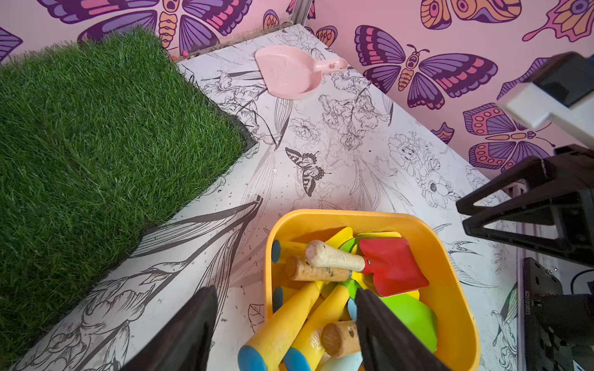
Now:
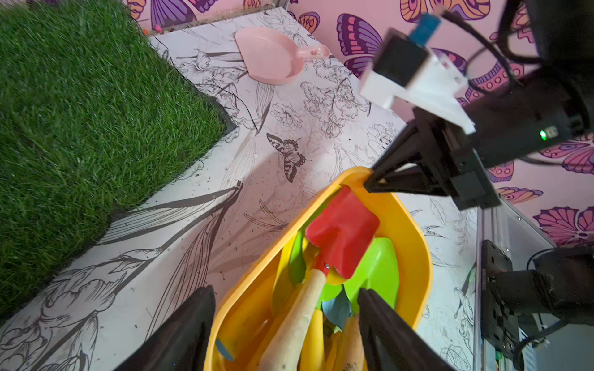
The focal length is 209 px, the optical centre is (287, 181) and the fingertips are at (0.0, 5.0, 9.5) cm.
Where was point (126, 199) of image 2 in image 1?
[156, 215]
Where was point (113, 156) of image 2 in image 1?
[145, 175]
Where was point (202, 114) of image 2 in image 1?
[224, 133]
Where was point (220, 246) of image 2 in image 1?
[240, 260]
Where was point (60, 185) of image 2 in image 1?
[100, 203]
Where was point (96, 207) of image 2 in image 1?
[130, 223]
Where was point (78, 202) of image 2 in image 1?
[115, 218]
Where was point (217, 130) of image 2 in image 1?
[238, 147]
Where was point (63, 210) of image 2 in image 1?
[102, 225]
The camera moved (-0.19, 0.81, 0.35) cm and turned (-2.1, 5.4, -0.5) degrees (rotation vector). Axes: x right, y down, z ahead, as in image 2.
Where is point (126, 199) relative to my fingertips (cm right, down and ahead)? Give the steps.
Match in image 1: (156, 215)
Lens distortion: small
Without the rotation = (156, 215) rotated by (2.1, -5.4, 0.5) degrees = (127, 208)
Disparity in y = 208 - 199 = 9 px, too small to triangulate
Depth ~ 20.7 cm
Right of the camera = (x - centre x) * depth / focal length = (126 - 287) * 20.7 / 209 = -15.9 cm
Down from the camera = (y - centre y) * depth / focal length = (199 - 181) * 20.7 / 209 = 1.8 cm
Offset = (right, down, depth) - fingertips = (-15.9, 1.8, 20.7) - (0.0, 5.0, 9.5) = (-15.9, -3.2, 11.2) cm
Between the fingers? no
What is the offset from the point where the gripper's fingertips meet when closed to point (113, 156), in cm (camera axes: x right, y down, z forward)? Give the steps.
Match in image 1: (145, 175)
Lens distortion: small
Without the rotation = (145, 175) rotated by (2.1, -5.4, 0.5) degrees = (114, 165)
Disparity in y = 165 - 156 = 9 px, too small to triangulate
Depth ~ 22.1 cm
Right of the camera = (x - centre x) * depth / focal length = (113 - 287) * 22.1 / 209 = -18.4 cm
Down from the camera = (y - centre y) * depth / focal length = (156 - 181) * 22.1 / 209 = -2.6 cm
Offset = (right, down, depth) - fingertips = (-18.4, -2.6, 22.1) - (0.0, 5.0, 9.5) = (-18.4, -7.6, 12.6) cm
Between the fingers? no
